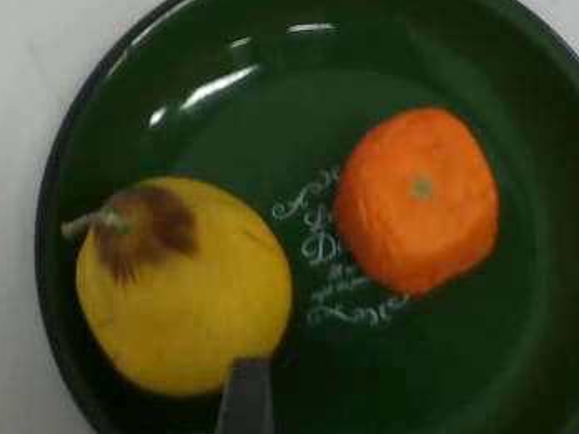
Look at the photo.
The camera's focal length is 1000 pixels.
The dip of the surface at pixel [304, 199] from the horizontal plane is 0°.
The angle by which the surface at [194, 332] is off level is 51°.
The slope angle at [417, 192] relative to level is 4°.
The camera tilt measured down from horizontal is 74°.
